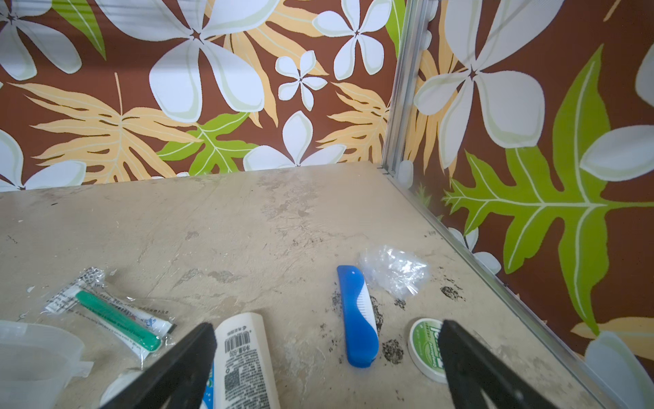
(1) Left or right of the gripper: the blue comb at (358, 319)?
A) right
B) left
Solution: A
(2) Left or right of the gripper: the wrapped green toothbrush at (116, 320)?
A) right
B) left
Solution: B
(3) Left or right of the gripper: the white bottle at (244, 361)?
A) right
B) left
Solution: B
(4) Along the approach direction, how far is the blue comb at (358, 319) past the fingertips?
A) 15.1 cm
B) 47.6 cm
C) 8.5 cm
D) 26.8 cm
Solution: C
(5) How far forward, along the gripper's axis, is the white bottle at (244, 361) from the tips of the jaws?
A) 0.7 cm
B) 4.0 cm
C) 2.2 cm
D) 1.2 cm
Solution: B
